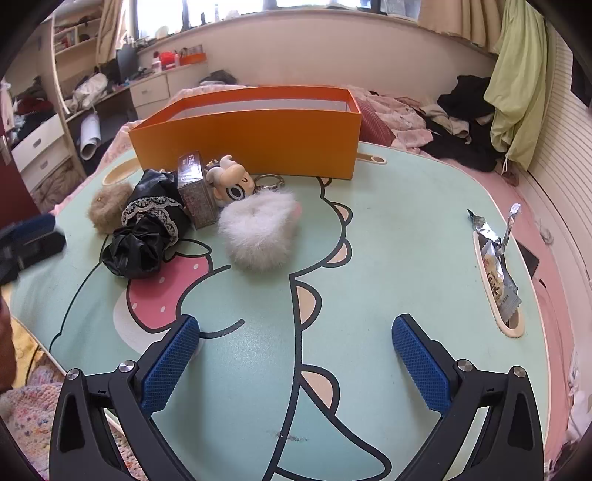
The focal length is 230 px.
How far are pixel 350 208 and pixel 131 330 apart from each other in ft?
0.60

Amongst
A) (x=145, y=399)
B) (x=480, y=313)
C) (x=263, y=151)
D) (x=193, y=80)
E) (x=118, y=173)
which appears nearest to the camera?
(x=145, y=399)

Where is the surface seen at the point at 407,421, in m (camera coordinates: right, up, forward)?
(0.056, -0.083, 0.081)

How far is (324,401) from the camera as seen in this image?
0.09 meters

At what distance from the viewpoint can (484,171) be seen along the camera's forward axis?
26.45 inches

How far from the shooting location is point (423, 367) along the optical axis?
76 millimetres

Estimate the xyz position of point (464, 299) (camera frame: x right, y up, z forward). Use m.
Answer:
(0.115, -0.032, 0.124)

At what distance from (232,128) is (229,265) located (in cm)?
12.0

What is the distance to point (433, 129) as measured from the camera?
774 millimetres

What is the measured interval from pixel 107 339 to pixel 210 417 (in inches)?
3.45

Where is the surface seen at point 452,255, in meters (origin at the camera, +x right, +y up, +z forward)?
(0.122, -0.002, 0.149)

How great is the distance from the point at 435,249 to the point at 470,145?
100.2cm

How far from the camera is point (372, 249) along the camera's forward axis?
0.15 m

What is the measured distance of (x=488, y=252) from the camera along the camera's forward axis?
14.3cm

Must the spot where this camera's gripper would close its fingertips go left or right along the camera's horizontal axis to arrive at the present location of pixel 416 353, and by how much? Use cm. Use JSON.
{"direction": "right", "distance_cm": 5.2}

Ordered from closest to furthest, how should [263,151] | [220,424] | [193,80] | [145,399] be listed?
[145,399] < [220,424] < [263,151] < [193,80]

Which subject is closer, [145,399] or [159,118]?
[145,399]

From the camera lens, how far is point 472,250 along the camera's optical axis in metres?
0.15

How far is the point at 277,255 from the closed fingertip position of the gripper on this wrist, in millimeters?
38

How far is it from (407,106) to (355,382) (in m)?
1.17

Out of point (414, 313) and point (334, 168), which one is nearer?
point (414, 313)

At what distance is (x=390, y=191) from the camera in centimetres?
19.9

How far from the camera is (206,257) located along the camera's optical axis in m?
0.15

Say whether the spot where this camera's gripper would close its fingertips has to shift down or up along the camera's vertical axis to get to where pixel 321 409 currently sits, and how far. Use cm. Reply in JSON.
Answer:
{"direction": "down", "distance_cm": 3.7}

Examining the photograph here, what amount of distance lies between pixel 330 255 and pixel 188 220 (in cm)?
10.8

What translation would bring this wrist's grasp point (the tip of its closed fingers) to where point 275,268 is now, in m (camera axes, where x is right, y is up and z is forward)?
(-0.013, 0.028, 0.014)

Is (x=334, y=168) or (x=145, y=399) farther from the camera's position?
(x=334, y=168)
